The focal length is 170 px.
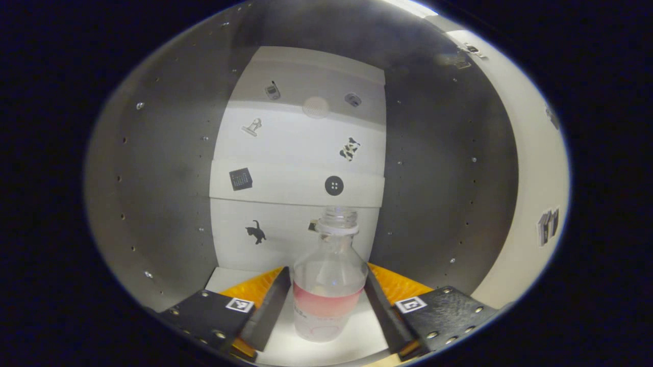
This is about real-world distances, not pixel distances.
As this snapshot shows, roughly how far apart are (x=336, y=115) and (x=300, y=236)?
294 mm

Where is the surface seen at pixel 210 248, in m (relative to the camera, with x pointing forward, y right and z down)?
(0.233, -0.219, 0.137)

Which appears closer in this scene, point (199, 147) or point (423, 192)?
point (199, 147)

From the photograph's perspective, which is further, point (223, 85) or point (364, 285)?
point (223, 85)

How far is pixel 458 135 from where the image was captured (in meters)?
0.168

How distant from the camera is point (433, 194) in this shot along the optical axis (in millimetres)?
221

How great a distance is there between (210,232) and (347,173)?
305 mm

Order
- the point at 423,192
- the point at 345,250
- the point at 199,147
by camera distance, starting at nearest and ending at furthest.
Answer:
the point at 345,250 → the point at 199,147 → the point at 423,192

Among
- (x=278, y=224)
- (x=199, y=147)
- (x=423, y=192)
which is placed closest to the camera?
(x=199, y=147)

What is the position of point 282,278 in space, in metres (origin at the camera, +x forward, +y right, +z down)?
(0.115, -0.037, 0.089)

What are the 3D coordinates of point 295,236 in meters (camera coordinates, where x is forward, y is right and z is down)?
(0.302, -0.059, 0.112)

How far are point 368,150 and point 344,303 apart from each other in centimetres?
32.4

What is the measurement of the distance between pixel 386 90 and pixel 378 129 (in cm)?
14.2

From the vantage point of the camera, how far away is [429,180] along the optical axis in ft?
0.757

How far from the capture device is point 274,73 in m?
0.268

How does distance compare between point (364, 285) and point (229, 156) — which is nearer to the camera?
point (364, 285)

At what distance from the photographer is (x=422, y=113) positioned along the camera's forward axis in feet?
0.784

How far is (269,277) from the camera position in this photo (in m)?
0.108

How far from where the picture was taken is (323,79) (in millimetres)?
302

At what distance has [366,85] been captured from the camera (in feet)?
1.094

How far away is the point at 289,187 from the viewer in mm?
292

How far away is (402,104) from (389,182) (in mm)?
205

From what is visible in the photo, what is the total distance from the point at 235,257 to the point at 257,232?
0.086 meters
